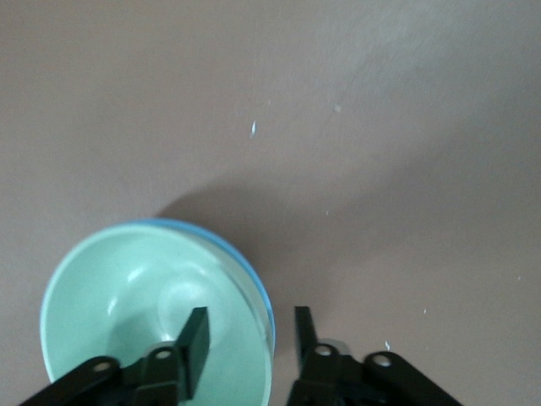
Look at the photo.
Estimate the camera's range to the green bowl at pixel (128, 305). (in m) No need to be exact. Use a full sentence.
Seen from the camera, the green bowl at pixel (128, 305) lies at a depth of 0.21 meters.
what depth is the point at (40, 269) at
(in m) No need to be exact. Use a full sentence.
As far as I can tell, the point at (40, 269) is 0.24 meters from the camera.
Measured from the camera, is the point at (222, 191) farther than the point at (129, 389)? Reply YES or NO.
YES.
